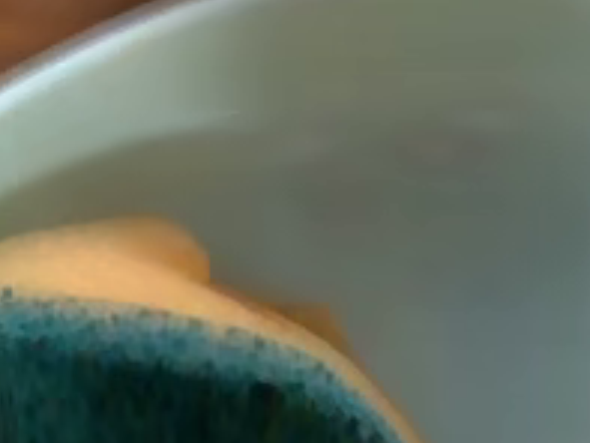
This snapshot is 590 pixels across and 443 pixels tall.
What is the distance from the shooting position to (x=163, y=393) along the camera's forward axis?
0.210 feet

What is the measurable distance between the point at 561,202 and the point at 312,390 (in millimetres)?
63

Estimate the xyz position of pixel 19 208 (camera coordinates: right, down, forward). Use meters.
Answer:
(-0.033, -0.002, 0.114)

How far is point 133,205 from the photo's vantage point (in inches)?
4.63

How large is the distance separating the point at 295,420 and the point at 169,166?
0.056 m

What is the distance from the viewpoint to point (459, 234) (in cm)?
12.3

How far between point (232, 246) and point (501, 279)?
32 millimetres

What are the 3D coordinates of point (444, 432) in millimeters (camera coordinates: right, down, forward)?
(17, 25, 121)

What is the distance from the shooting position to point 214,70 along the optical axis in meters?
0.115

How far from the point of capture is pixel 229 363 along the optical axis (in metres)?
0.066

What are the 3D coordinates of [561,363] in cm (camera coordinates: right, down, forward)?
(3.1, 1.7, 12.2)

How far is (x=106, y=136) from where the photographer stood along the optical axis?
0.379 ft

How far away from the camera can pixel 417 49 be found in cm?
11.8

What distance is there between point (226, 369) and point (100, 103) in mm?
57

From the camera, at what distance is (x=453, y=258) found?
4.84 inches

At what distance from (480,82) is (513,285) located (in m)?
0.025

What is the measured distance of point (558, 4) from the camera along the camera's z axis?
0.117m
